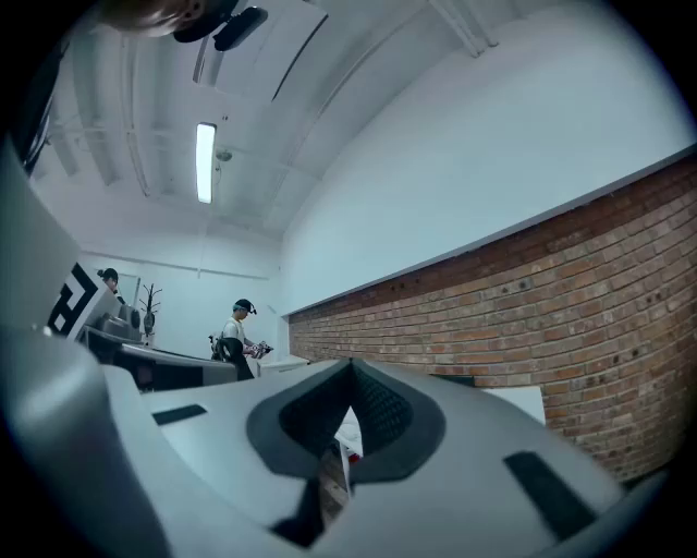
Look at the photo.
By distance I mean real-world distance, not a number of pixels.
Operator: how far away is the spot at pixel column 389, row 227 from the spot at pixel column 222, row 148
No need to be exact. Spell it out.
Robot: Seven feet
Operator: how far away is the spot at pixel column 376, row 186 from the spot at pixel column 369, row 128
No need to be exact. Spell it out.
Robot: Three feet
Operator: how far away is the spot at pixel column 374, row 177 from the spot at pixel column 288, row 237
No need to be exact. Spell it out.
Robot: Seven feet
